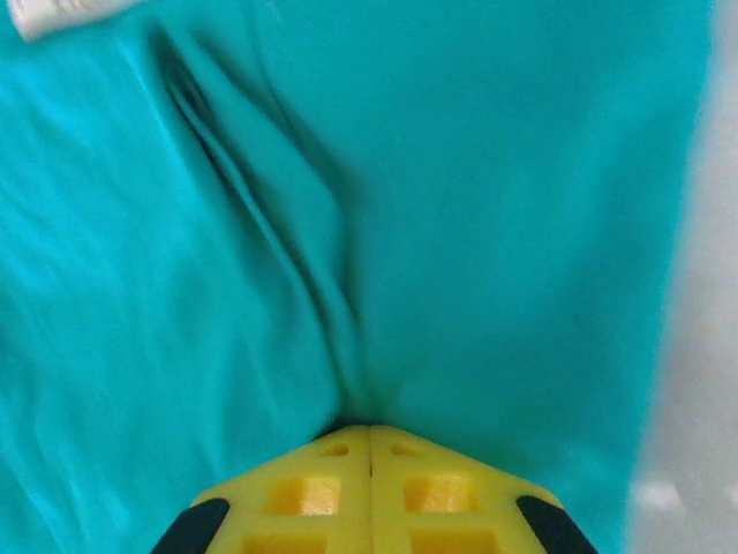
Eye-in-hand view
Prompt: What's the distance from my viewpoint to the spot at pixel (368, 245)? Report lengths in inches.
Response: 3.3 inches

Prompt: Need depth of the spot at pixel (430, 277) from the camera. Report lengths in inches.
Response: 3.3 inches

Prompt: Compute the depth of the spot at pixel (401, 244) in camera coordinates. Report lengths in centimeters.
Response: 8.3 centimeters

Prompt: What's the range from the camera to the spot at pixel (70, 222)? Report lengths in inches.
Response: 4.1 inches

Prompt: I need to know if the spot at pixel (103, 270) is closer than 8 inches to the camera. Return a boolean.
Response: true

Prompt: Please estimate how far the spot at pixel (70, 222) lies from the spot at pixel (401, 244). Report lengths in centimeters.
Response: 7.8 centimeters

